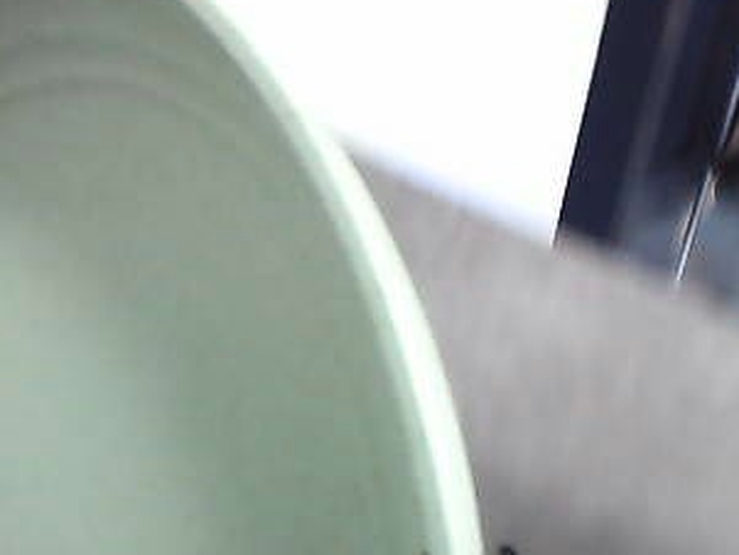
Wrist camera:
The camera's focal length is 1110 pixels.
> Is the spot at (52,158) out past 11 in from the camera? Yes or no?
no
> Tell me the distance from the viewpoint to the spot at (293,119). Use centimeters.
13.6 cm
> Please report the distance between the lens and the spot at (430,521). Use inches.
4.5 in
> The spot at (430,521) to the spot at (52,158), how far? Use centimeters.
11.4 cm
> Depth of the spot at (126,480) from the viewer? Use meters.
0.197 m
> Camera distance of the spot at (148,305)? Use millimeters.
192 mm
